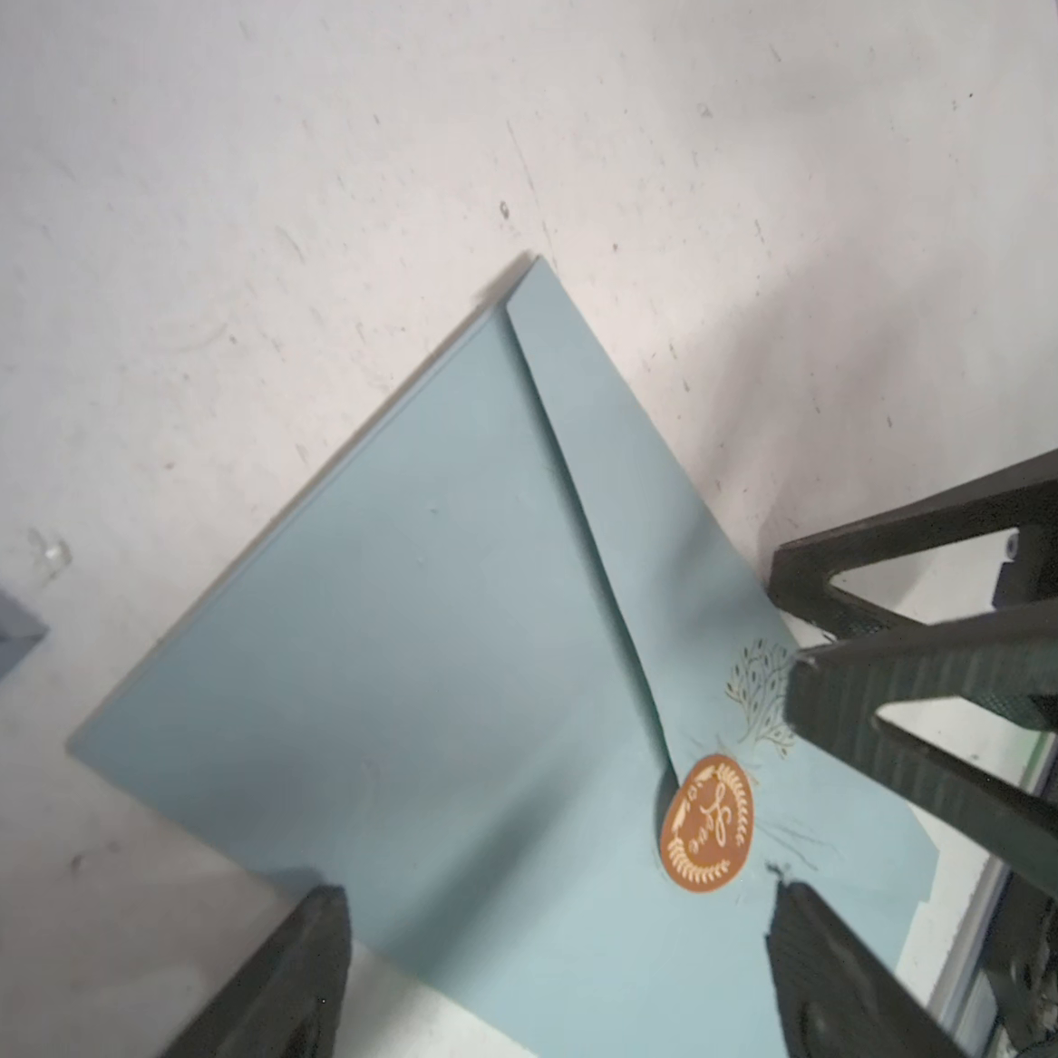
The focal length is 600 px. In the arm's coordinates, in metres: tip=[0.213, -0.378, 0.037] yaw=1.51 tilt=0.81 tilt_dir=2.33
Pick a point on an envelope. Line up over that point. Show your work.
Envelope: pixel (425, 715)
Going straight down, the gripper lands at: (460, 852)
Error right in the picture ≈ -0.008 m
Error up in the picture ≈ 0.025 m
Picture right, in the arm's axes = (cos(yaw), sin(yaw)) = (cos(1.51), sin(1.51)) = (0.061, 0.998)
Picture up, in the arm's axes = (-sin(yaw), cos(yaw)) = (-0.998, 0.061)
Move = error right × picture right + error up × picture up = -0.008 × (0.061, 0.998) + 0.025 × (-0.998, 0.061) = (-0.025, -0.006) m
Target = tip + move = (0.213, -0.378) + (-0.025, -0.006) = (0.188, -0.384) m
Distance to move = √((-0.025)² + (-0.006)²) = 0.026 m
Lined up already (within 0.02 m)? 0.026 ≥ 0.02, so no
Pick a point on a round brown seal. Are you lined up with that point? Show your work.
Round brown seal: pixel (709, 821)
Going straight down, the gripper lands at: (460, 852)
Error right in the picture ≈ 0.066 m
Error up in the picture ≈ -0.005 m, after correcting for the viewing angle (in raw pixels, the point is above the landing spot)
Picture right, in the arm's axes = (cos(yaw), sin(yaw)) = (cos(1.51), sin(1.51)) = (0.061, 0.998)
Picture up, in the arm's axes = (-sin(yaw), cos(yaw)) = (-0.998, 0.061)
Move = error right × picture right + error up × picture up = 0.066 × (0.061, 0.998) + (-0.005) × (-0.998, 0.061) = (0.009, 0.066) m
Target = tip + move = (0.213, -0.378) + (0.009, 0.066) = (0.222, -0.312) m
Distance to move = √(0.009² + 0.066²) = 0.067 m
Lined up (within 0.02 m)? 0.067 ≥ 0.02, so no
